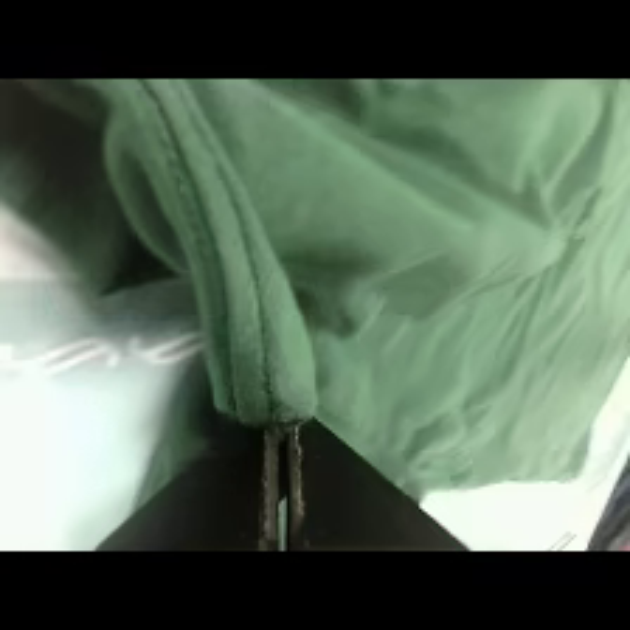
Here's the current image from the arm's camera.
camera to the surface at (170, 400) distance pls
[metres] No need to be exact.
roughly 0.19 metres
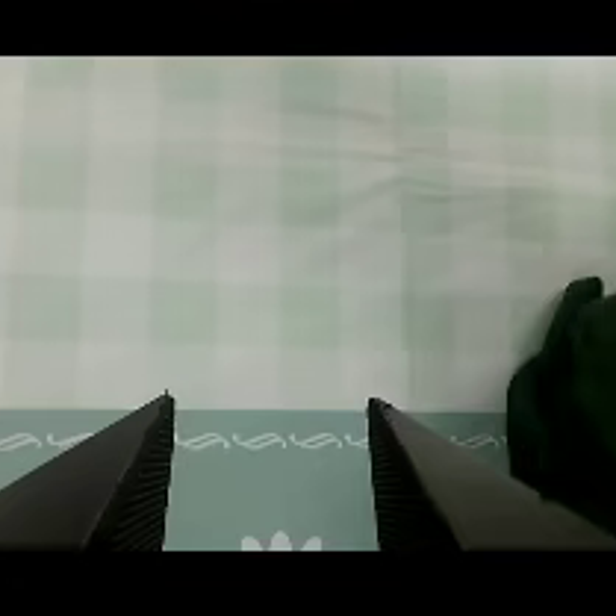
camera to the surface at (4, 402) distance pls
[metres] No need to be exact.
roughly 0.38 metres
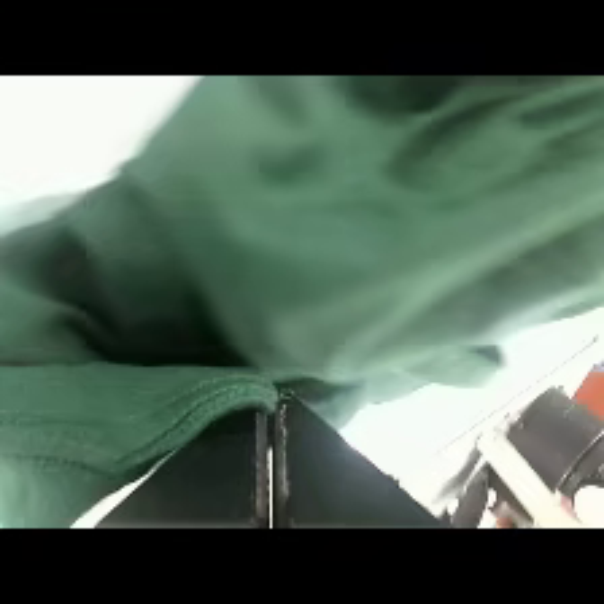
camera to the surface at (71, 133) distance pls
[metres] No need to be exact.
roughly 0.17 metres
